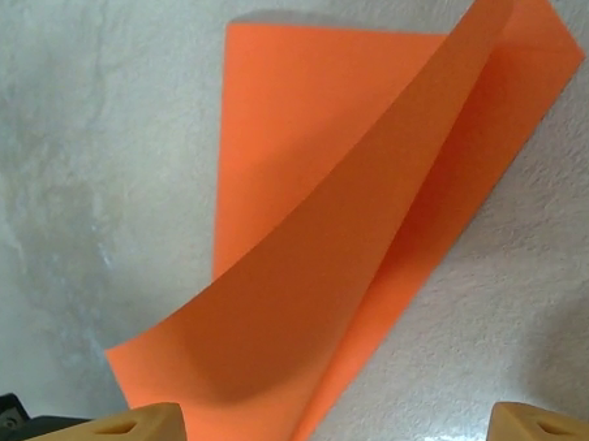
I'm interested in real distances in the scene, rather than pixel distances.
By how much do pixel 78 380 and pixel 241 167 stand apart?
0.145 m

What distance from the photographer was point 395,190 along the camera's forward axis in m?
0.083

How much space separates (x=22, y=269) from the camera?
238 millimetres

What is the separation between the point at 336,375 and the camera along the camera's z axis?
12.4cm

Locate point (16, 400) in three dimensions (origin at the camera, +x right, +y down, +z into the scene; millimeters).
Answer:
(-105, 69, 199)

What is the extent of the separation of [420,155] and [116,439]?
63 mm

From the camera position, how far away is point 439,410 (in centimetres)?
11.0

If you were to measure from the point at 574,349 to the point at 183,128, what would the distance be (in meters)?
0.113

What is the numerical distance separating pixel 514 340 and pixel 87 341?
0.172 metres

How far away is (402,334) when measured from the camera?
4.43 inches

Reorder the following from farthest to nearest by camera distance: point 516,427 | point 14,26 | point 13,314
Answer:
point 13,314, point 14,26, point 516,427

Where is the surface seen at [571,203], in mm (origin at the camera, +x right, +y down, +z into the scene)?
(48, -3, 85)

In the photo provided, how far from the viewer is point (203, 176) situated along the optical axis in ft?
0.480

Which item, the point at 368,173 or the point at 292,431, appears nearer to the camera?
the point at 368,173

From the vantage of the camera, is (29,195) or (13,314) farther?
(13,314)

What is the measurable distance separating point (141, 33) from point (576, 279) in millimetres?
132

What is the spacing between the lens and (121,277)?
185 millimetres

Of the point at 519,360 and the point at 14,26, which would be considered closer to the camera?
the point at 519,360

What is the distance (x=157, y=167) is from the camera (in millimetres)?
160

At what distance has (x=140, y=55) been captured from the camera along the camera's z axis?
0.509ft

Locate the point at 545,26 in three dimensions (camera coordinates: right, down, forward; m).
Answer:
(0.042, -0.032, 0.083)

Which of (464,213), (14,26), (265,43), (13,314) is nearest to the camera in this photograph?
(464,213)

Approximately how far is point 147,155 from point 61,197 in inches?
2.38
